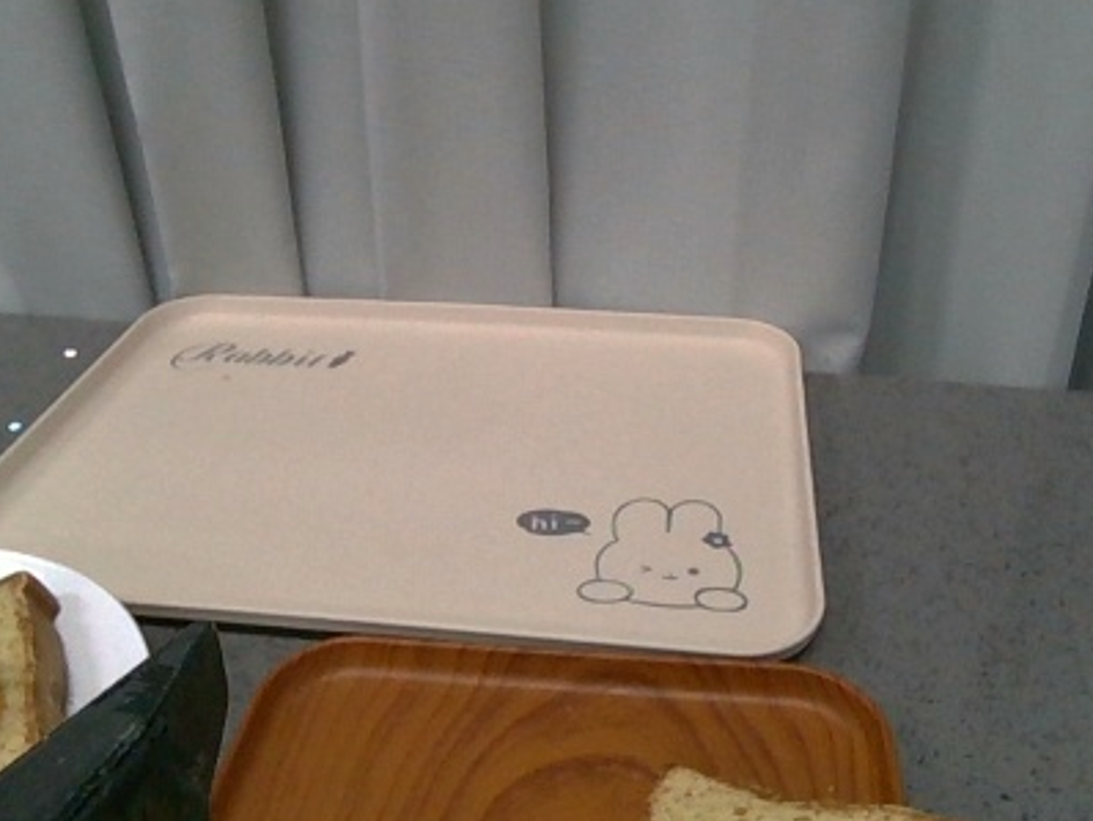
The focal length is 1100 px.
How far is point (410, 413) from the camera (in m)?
0.557
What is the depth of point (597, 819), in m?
0.350
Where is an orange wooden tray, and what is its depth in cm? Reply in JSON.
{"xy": [432, 803], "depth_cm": 35.7}
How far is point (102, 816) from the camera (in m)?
0.076
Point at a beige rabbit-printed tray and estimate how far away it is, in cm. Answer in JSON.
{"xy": [328, 465], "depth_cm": 52.1}
